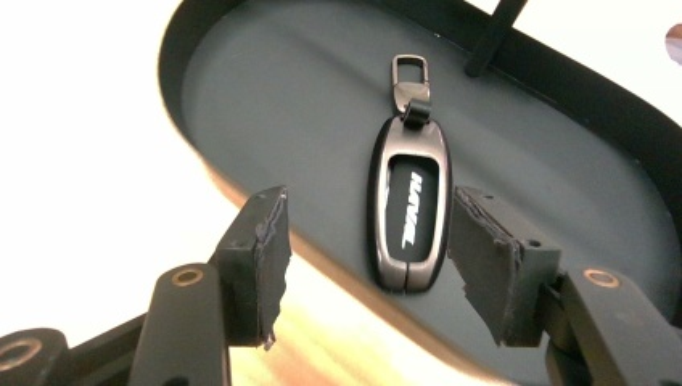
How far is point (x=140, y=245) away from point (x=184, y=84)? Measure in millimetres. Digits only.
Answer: 95
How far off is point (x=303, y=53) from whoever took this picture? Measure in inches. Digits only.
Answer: 8.5
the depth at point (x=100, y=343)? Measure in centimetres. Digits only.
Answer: 5.8
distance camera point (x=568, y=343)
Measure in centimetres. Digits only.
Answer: 6.3
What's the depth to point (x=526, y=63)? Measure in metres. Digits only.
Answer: 0.196
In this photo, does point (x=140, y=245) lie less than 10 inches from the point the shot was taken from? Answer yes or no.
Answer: Yes.
